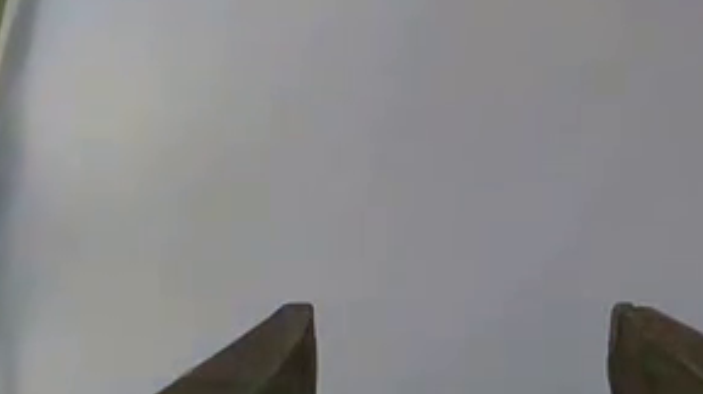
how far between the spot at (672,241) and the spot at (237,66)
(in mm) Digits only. 144
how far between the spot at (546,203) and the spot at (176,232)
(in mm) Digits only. 117
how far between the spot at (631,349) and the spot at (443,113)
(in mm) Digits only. 138
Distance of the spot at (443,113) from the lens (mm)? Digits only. 226
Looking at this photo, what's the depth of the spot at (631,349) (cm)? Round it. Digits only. 9
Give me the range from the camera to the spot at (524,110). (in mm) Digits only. 216
